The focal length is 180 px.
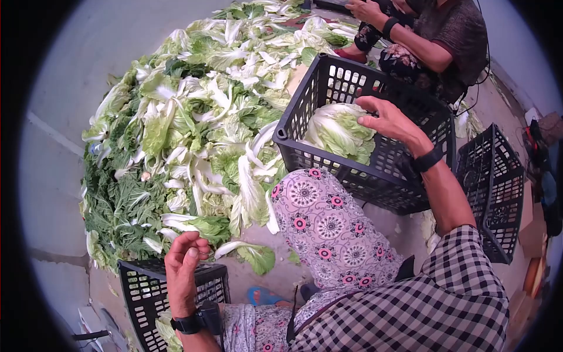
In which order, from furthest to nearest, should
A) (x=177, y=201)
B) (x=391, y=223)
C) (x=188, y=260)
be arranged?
(x=391, y=223) > (x=177, y=201) > (x=188, y=260)

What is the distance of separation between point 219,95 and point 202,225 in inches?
19.97

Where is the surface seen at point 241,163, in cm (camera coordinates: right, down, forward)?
(-19.0, -5.6, 60.4)

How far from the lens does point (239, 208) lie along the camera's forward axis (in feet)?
2.045

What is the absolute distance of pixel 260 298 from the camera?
531 millimetres

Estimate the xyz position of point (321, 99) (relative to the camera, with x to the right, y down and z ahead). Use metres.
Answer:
(0.096, -0.304, 0.632)

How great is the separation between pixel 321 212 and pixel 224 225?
46.7 centimetres

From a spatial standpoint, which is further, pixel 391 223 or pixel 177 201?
pixel 391 223

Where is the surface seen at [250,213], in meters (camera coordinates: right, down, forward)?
(-0.161, 0.118, 0.602)

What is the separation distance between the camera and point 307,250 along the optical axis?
0.293 metres

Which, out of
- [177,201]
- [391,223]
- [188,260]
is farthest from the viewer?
[391,223]

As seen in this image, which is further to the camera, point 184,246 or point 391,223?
point 391,223

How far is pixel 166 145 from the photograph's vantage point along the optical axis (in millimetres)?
532

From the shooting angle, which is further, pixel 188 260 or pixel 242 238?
pixel 242 238

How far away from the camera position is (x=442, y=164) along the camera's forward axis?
0.232 meters

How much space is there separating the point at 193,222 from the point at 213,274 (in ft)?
0.640

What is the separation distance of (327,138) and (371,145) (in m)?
0.190

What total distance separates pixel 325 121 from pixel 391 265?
1.558 ft

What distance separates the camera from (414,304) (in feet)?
0.492

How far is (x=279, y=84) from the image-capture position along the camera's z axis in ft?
2.490

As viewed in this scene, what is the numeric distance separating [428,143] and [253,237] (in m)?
0.604

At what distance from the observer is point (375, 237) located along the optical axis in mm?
287

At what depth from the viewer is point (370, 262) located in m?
0.260
